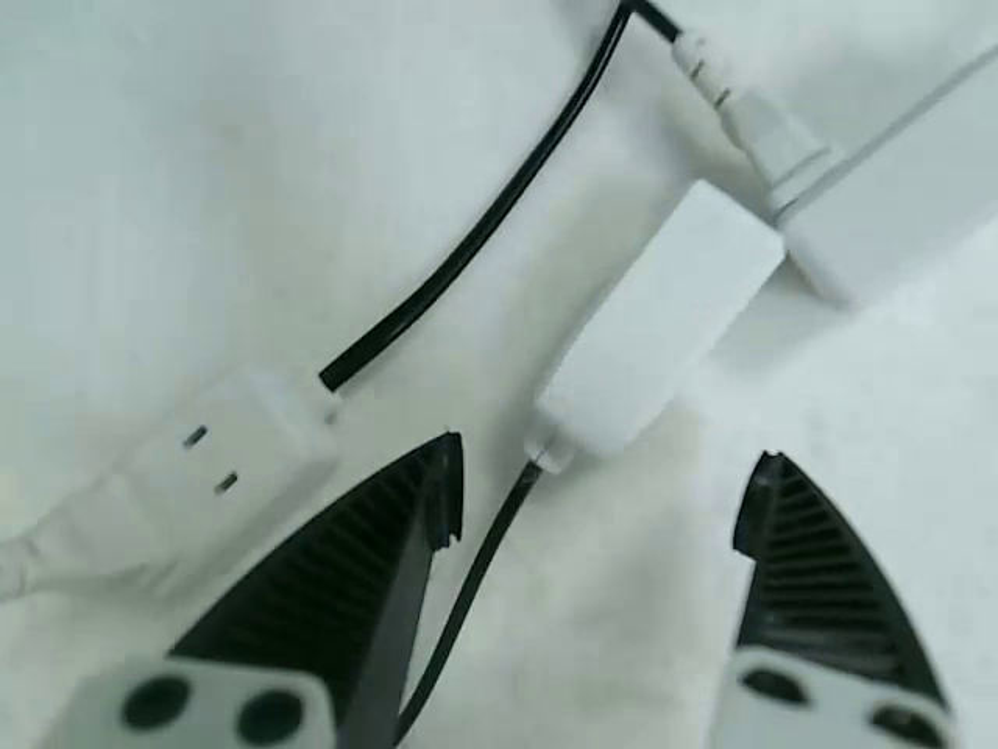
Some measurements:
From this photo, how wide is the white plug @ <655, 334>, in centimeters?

roughly 2.0 cm

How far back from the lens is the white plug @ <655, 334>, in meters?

roughly 0.125 m

